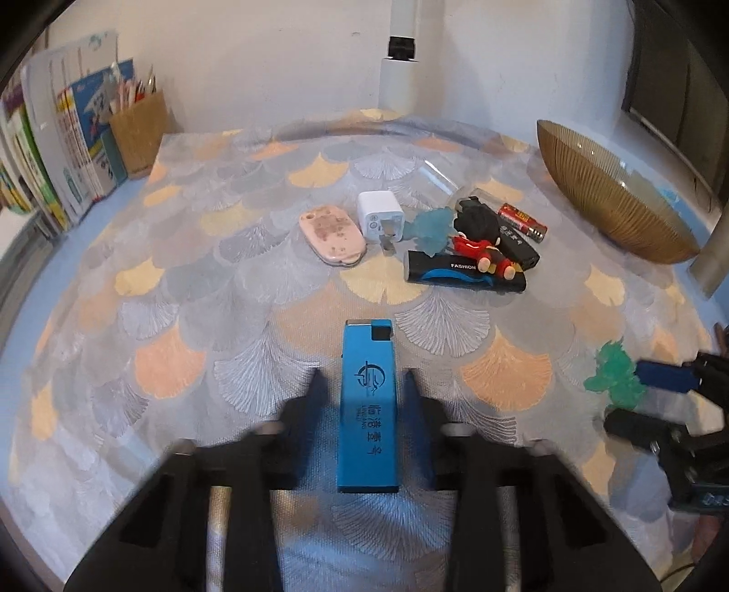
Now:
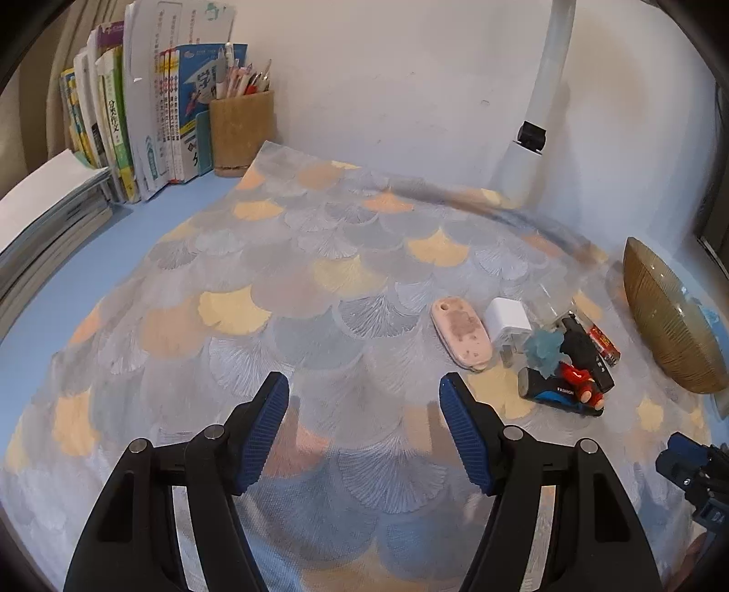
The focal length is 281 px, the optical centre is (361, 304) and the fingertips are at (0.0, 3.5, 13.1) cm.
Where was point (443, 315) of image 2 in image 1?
[308, 223]
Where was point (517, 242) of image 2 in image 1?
[406, 147]
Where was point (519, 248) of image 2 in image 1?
[407, 151]
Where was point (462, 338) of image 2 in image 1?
[327, 237]
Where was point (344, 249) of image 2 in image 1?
[229, 200]
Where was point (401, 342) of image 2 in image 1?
[270, 257]
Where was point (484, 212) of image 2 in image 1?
[368, 130]
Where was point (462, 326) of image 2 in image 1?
[328, 228]
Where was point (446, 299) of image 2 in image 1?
[314, 209]
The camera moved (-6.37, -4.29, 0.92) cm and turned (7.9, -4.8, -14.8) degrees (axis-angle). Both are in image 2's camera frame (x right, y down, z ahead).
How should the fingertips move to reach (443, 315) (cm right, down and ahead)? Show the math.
In image 1: (308, 223)
Lens distortion: small
Without the rotation = (308, 223) rotated by (-7.9, 4.8, 14.8) degrees = (350, 256)
Shift in x = 350 - 443 = -93 px
Pixels from centre = 350 - 361 = -11 px
Depth = (focal length * move right - pixels from centre * move ahead) / shift = (281 * (-6.37) - (-11) * 0.92) / (-93) = (-1789.97 - (-10.12)) / (-93) = -1779.85 / (-93) = 19.1 cm
Right of the camera = (x - centre x) * depth / focal length = (443 - 361) * 19.1 / 281 = 5.6 cm
Down from the camera = (y - centre y) * depth / focal length = (315 - 304) * 19.1 / 281 = 0.7 cm
Offset = (right, down, depth) - fingertips = (5.6, 0.7, 19.1) - (0.0, 3.5, 13.1) = (5.6, -2.8, 6.0) cm
Would closing now pinch that exact spot? no
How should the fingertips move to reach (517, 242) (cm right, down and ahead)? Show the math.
In image 1: (406, 147)
Lens distortion: too large to triangulate
Estimated depth ~ 26.6 cm
Right of the camera ~ 16.9 cm
Down from the camera ~ -6.7 cm
Offset = (right, down, depth) - fingertips = (16.9, -6.7, 26.6) - (0.0, 3.5, 13.1) = (16.9, -10.2, 13.5) cm
Would closing now pinch that exact spot? no
